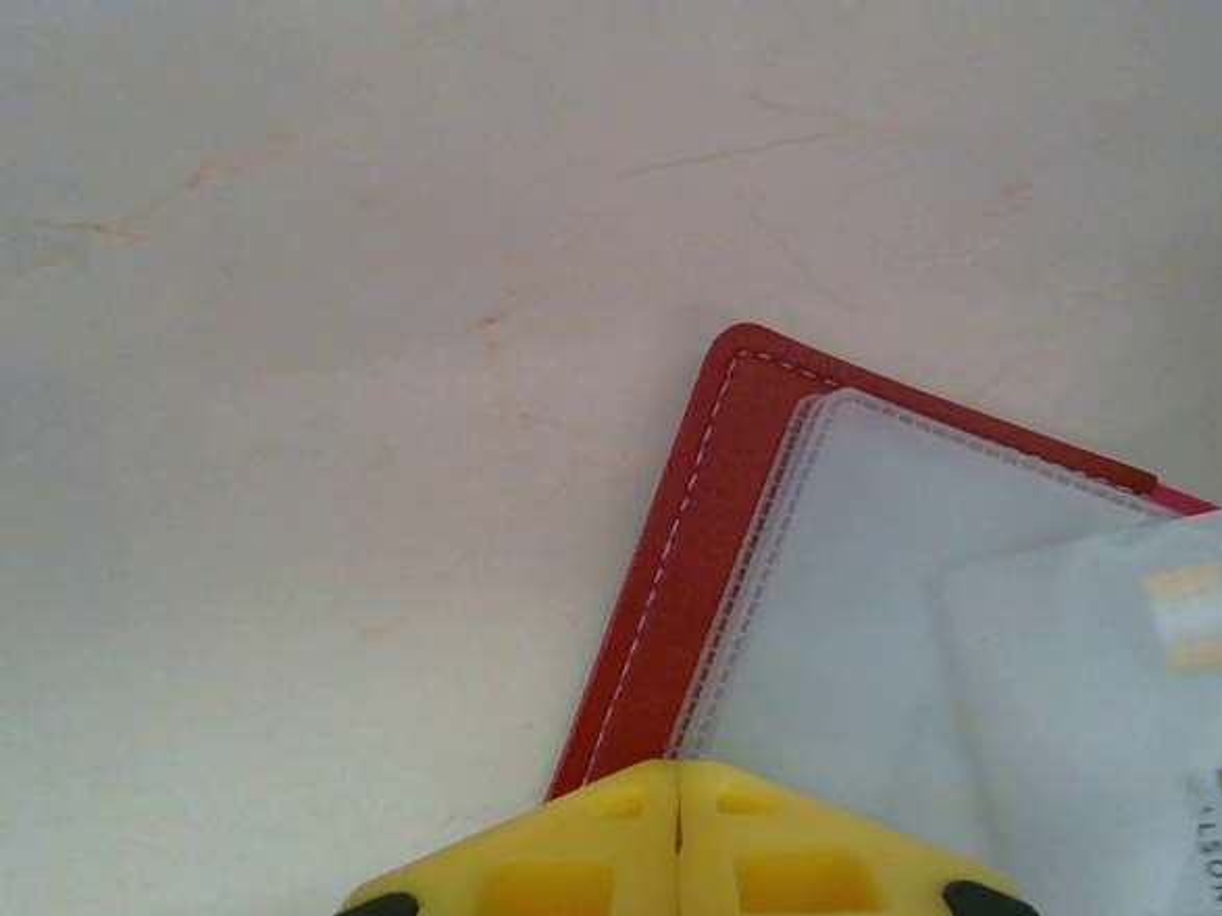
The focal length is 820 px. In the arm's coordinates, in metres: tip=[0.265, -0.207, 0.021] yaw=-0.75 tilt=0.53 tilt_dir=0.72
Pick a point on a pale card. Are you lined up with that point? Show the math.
Pale card: at (1166, 771)
Spot straight below the gripper: (677, 786)
Offset right in the image: about 0.052 m
Offset up in the image: about 0.005 m
Image right, in the arm's axes = (cos(yaw), sin(yaw)) = (cos(-0.75), sin(-0.75)) = (0.732, -0.682)
Image up, in the arm's axes = (-sin(yaw), cos(yaw)) = (0.682, 0.732)
Move = offset right * image right + offset up * image up = 0.052 * (0.732, -0.682) + 0.005 * (0.682, 0.732) = (0.041, -0.032) m
New position = tip + move = (0.265, -0.207) + (0.041, -0.032) = (0.306, -0.239) m
Length of the move = sqrt(0.041^2 + (-0.032)^2) = 0.052 m
Lined up (within 0.02 m)? 0.052 >= 0.02, so no
